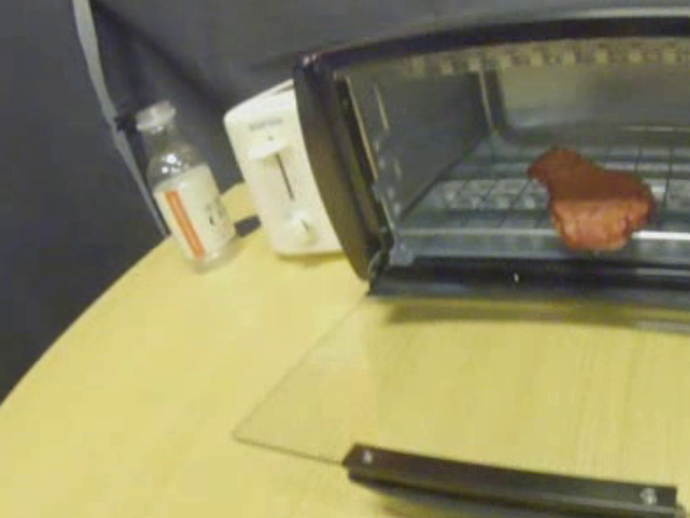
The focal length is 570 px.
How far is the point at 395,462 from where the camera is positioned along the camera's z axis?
222 millimetres

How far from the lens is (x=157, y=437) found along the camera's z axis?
14.21 inches

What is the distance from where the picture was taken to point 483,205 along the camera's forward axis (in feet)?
1.297

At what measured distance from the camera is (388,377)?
1.087 ft

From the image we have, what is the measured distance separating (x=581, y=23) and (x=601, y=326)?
20.2 centimetres

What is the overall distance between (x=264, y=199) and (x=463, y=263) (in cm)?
21.2

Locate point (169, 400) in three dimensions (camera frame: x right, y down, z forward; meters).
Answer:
(-0.138, 0.107, 0.397)

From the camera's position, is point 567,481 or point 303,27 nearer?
point 567,481

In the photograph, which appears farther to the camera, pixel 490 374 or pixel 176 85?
pixel 176 85

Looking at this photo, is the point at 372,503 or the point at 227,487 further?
the point at 227,487

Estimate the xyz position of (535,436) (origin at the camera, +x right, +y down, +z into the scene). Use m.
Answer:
(0.089, 0.097, 0.248)

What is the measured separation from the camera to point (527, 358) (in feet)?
1.003

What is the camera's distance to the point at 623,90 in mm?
436

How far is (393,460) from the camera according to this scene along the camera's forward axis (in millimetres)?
224

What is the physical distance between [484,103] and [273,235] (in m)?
0.228

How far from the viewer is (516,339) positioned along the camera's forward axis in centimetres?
32.6

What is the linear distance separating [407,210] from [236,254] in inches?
10.16
